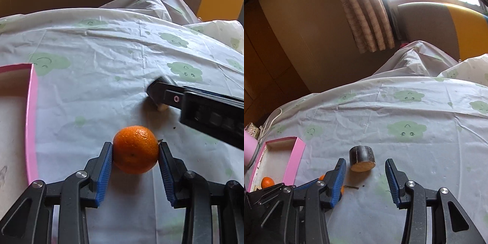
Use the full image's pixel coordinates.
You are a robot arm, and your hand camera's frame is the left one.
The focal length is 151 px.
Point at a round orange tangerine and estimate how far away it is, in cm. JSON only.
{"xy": [136, 149], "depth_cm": 10.6}
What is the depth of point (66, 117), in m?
0.141
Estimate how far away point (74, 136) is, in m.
0.133
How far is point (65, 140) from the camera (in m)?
0.129
